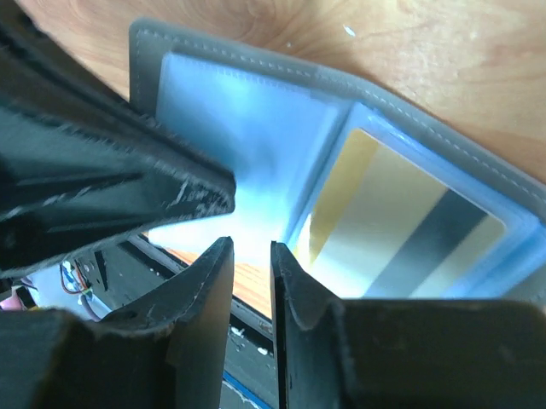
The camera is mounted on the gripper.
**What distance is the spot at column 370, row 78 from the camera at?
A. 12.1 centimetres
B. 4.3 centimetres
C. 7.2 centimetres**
A

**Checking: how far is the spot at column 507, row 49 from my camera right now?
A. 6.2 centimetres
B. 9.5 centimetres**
B

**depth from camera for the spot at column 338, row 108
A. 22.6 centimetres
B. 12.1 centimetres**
B

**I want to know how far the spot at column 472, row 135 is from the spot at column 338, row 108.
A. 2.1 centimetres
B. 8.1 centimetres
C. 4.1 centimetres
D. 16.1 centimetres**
C

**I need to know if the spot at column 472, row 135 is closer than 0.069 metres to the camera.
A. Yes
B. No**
B

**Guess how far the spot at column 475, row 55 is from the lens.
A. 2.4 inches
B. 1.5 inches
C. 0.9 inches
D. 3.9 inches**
D

